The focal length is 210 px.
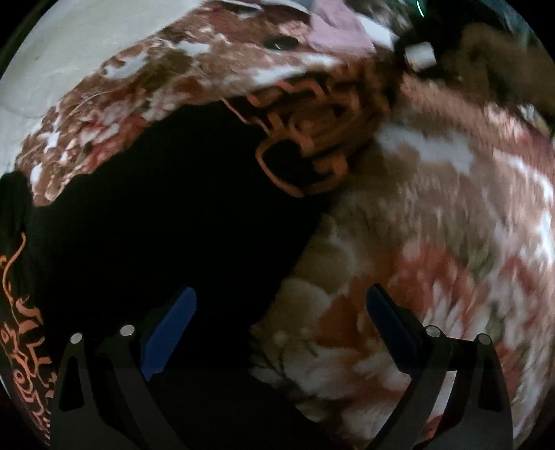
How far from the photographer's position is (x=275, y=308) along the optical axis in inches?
5.52

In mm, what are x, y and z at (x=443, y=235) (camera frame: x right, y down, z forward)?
(160, 10, 160)

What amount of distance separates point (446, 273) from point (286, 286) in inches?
5.75

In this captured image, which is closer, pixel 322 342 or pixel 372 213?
pixel 322 342

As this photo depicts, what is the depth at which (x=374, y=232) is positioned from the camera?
0.17 meters

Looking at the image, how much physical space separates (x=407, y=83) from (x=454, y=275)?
1.330ft

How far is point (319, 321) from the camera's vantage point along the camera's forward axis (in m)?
0.13

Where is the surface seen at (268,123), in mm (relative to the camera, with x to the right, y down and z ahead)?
(-11, -117, 226)

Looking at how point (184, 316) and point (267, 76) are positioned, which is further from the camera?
point (267, 76)

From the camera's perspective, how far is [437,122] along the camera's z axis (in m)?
0.25

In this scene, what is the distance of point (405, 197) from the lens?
18.1 cm

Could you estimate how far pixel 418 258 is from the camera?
0.15m

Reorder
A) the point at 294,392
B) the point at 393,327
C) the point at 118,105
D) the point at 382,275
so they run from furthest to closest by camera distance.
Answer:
the point at 118,105 → the point at 382,275 → the point at 294,392 → the point at 393,327

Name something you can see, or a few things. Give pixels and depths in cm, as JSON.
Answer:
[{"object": "floral blanket", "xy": [434, 225], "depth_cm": 16.5}]

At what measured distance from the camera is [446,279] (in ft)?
0.46

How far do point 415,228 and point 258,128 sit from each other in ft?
0.64

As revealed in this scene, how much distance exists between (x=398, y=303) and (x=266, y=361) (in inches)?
4.17

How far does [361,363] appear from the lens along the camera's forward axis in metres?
0.12
